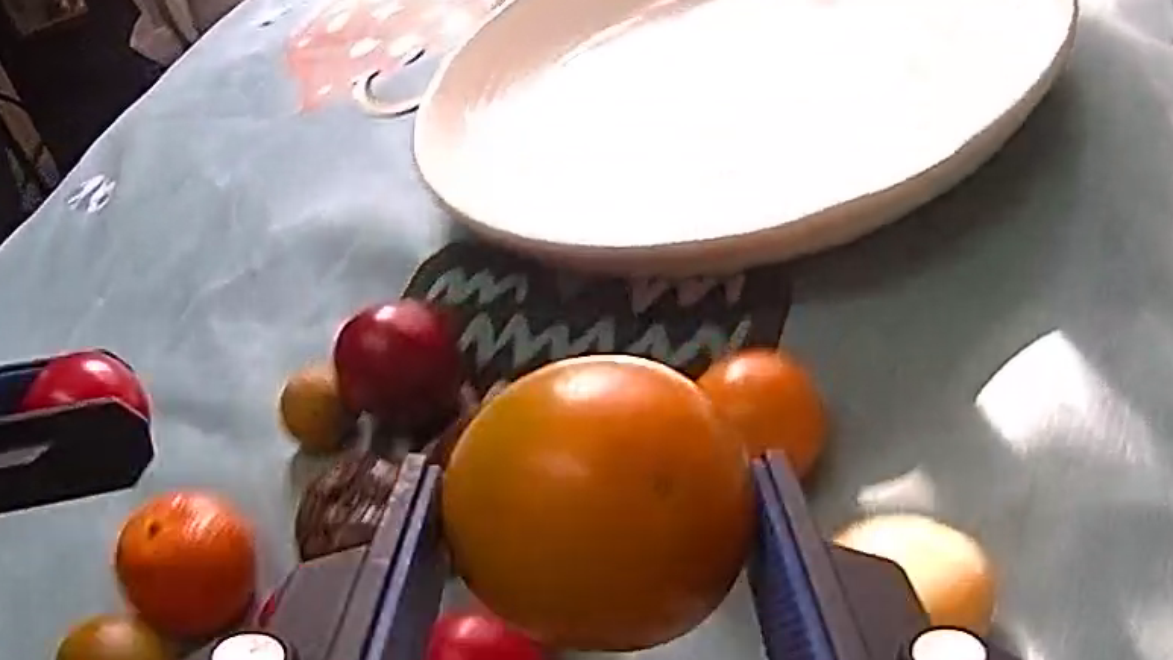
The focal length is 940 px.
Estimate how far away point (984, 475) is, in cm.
20.0
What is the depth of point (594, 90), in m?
0.392
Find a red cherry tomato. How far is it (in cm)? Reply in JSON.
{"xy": [87, 374], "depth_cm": 18.0}
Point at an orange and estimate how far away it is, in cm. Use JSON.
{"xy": [601, 502], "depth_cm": 10.0}
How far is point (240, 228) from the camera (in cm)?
42.1
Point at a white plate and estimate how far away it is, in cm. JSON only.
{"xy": [745, 85], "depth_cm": 35.7}
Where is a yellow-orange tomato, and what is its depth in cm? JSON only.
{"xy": [770, 401], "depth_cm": 21.1}
